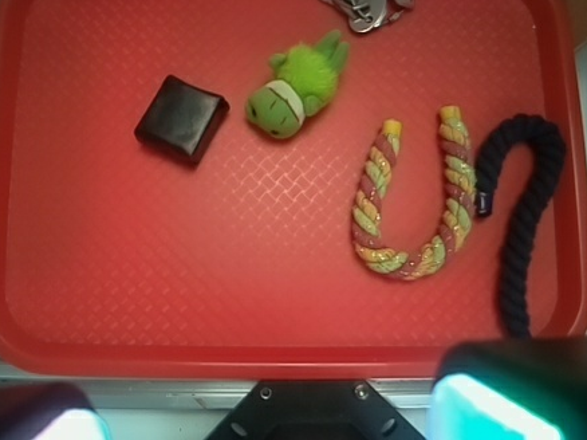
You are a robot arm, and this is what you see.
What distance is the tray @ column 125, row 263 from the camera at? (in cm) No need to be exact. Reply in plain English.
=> Looking through the camera, the tray @ column 125, row 263 is about 29 centimetres away.
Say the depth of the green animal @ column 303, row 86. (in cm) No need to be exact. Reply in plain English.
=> In camera coordinates, the green animal @ column 303, row 86 has a depth of 27 centimetres.
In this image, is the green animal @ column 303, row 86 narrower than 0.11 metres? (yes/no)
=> Yes.
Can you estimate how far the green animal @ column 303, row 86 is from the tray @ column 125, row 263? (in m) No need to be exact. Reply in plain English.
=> The tray @ column 125, row 263 and the green animal @ column 303, row 86 sit about 0.16 metres from each other.
